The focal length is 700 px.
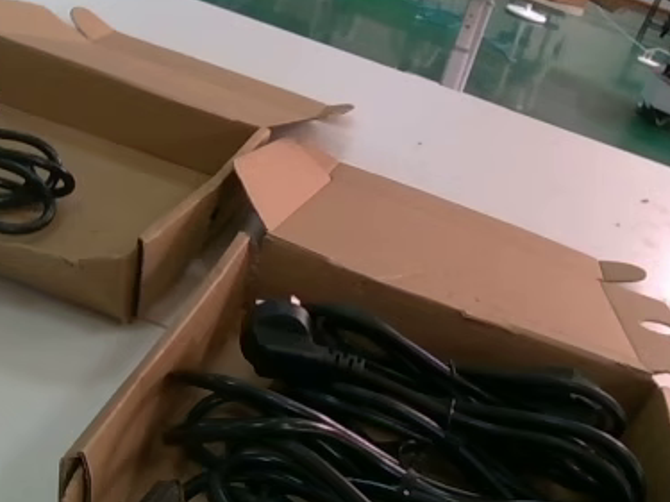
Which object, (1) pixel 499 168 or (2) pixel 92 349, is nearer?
(2) pixel 92 349

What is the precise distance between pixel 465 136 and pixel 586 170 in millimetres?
132

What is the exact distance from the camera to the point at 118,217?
0.456 m

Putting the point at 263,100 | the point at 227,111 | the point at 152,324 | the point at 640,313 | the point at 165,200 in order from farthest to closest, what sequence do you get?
the point at 263,100
the point at 227,111
the point at 165,200
the point at 640,313
the point at 152,324

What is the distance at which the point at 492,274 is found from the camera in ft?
1.453

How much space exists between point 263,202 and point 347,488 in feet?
0.651

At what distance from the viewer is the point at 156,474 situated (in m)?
0.310

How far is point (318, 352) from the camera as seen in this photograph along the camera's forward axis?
33.2 centimetres

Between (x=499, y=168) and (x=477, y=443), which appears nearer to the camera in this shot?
(x=477, y=443)

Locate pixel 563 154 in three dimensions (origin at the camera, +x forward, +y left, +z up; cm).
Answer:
(72.5, -24.4, 10.3)

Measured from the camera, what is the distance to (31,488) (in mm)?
301

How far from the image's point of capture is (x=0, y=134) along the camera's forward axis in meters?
0.432

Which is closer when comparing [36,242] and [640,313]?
[36,242]

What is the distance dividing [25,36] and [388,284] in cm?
36.0

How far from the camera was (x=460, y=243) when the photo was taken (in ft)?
1.579

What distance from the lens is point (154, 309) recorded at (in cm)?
40.0

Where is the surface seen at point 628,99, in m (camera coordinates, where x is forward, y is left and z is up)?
(2.966, -1.302, 0.674)

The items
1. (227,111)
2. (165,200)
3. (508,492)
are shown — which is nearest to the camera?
(508,492)

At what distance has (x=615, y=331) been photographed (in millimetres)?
412

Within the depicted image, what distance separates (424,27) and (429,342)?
3.051 metres

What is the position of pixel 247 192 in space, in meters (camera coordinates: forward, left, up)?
(0.408, 0.049, 0.034)

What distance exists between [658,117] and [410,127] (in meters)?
2.425

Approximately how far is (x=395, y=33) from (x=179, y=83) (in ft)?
8.718
